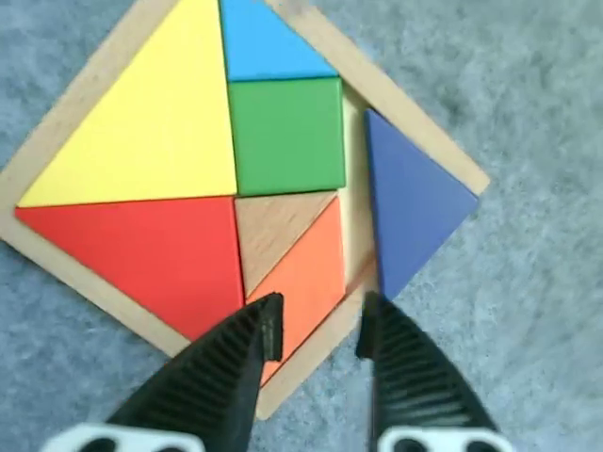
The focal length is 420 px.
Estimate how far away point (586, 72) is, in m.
0.149
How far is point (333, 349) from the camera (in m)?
0.162
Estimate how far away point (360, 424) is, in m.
0.170
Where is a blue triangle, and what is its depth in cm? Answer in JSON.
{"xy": [262, 49], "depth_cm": 12.8}
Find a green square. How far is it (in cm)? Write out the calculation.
Location: (287, 124)
Opposite edges: (285, 81), (290, 192)
Apparent span = √((290 − 285)² + (192 − 81)²) = 111 px
True span ≈ 3.4 cm
Distance = focal length × true span ÷ apparent span = 420 × 3.4 ÷ 111 = 12.9 cm
